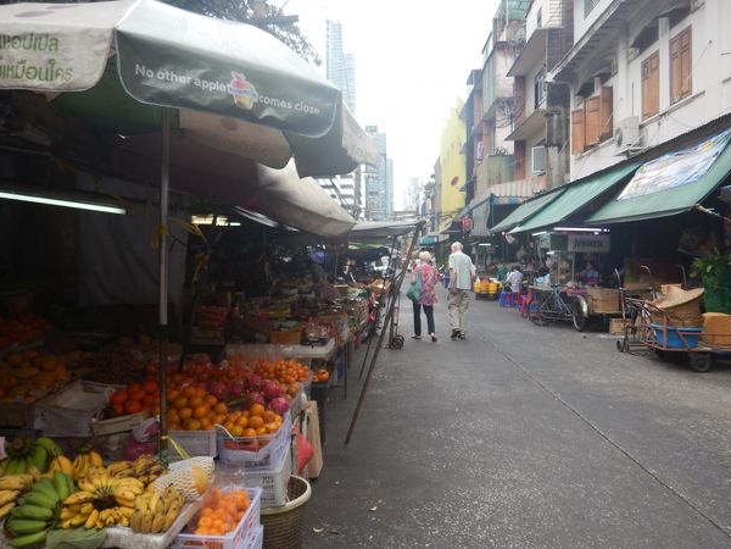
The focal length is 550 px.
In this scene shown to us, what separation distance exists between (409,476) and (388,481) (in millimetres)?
209

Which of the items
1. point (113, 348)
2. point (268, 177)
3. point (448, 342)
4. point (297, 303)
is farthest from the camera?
point (448, 342)

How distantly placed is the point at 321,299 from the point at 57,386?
22.6ft

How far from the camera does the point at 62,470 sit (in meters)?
2.85

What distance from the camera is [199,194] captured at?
19.3ft

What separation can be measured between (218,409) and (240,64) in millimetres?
2321

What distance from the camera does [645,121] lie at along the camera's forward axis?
548 inches

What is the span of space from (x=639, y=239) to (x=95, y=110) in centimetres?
1422

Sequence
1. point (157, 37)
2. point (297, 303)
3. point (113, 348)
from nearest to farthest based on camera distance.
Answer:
point (157, 37) < point (113, 348) < point (297, 303)

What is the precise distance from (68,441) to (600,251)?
1428 centimetres

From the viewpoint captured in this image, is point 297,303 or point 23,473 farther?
point 297,303

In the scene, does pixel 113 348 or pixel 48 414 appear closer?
pixel 48 414

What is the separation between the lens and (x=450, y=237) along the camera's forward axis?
46.3 meters

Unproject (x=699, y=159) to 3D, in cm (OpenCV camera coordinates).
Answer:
(609, -210, 1024)

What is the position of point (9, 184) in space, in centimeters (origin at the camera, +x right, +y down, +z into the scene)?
(-284, -71, 435)

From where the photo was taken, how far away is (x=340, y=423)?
243 inches

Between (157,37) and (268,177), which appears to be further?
(268,177)

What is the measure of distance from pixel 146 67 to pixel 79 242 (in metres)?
5.69

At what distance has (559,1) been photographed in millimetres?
22034

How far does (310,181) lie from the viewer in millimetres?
8546

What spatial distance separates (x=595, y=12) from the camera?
683 inches

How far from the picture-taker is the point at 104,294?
7.41m

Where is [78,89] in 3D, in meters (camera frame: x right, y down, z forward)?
(-1.17, -0.75, 2.23)
